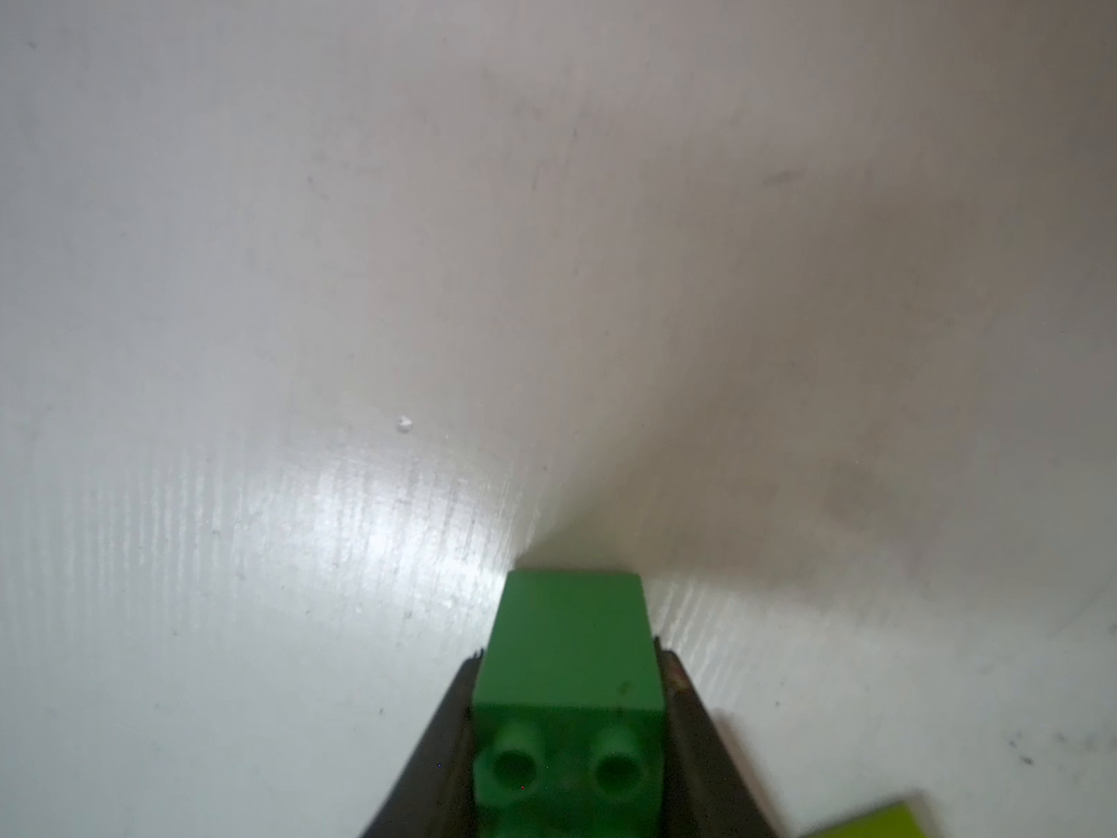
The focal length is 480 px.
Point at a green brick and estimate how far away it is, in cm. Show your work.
Location: (569, 701)
Edge pixels: (472, 708), (664, 708)
Size in the image = 664 - 472 = 192 px
Real size ≈ 3.1 cm
Depth = focal length · real size / size in the image = 480 · 3.1 / 192 = 7.8 cm
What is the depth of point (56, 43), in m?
0.095
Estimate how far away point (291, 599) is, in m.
0.124
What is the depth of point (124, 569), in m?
0.121
